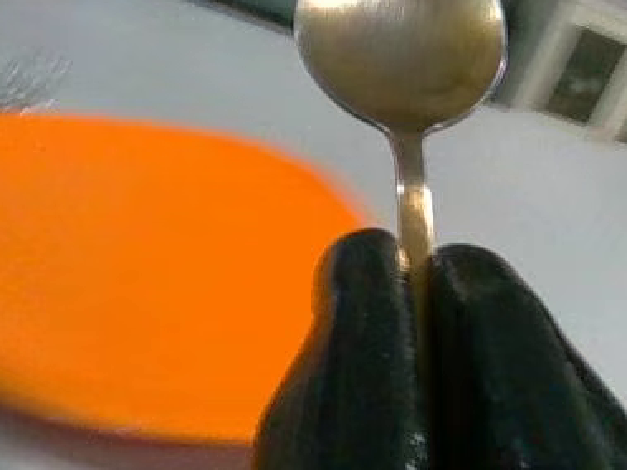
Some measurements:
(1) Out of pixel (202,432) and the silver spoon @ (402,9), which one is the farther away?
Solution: Pixel (202,432)
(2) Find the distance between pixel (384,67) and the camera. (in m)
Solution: 0.126 meters
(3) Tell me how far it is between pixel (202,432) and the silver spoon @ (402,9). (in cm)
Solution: 12.4 centimeters
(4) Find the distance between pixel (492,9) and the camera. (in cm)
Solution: 12.9 centimeters
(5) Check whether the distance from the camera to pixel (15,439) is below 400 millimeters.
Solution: Yes
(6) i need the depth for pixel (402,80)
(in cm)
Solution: 12.6 centimeters
